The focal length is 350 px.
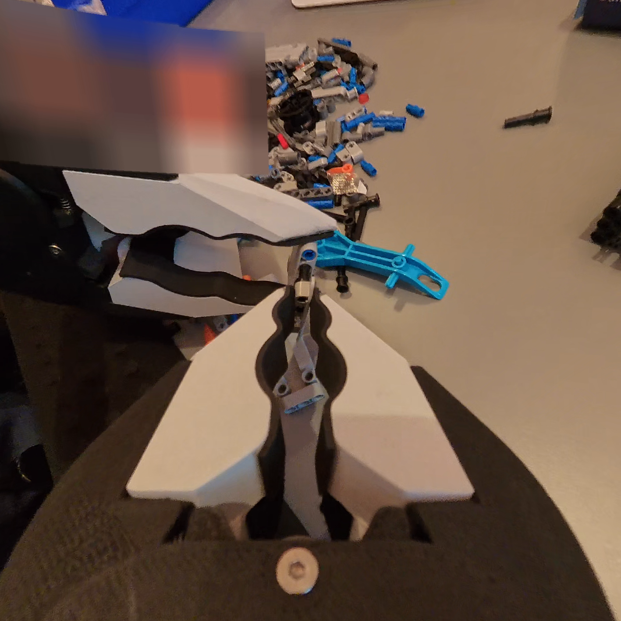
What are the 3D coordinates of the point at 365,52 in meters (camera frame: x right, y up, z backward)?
(0.047, 0.221, -0.319)

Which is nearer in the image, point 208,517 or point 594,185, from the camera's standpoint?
point 208,517

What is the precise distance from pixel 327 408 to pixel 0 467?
250 mm

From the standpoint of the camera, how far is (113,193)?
13.2 centimetres

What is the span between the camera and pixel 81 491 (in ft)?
0.198

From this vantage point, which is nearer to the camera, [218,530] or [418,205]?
[218,530]

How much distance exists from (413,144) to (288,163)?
92mm

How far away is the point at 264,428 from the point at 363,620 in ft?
0.123

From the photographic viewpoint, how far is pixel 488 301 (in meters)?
0.181

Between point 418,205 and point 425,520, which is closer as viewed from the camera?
point 425,520

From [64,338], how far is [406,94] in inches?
12.15

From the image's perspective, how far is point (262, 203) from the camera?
13.9cm

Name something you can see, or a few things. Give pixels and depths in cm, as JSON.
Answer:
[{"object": "loose black pin", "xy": [527, 118], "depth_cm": 22.0}, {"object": "grey table", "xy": [519, 362], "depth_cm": 16.3}]

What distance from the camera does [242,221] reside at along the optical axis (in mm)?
139

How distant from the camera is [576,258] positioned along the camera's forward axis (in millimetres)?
177

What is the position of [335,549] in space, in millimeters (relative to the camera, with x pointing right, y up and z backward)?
(4, -35, -50)

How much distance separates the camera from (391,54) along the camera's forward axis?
1.002ft

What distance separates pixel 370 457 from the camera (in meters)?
0.068
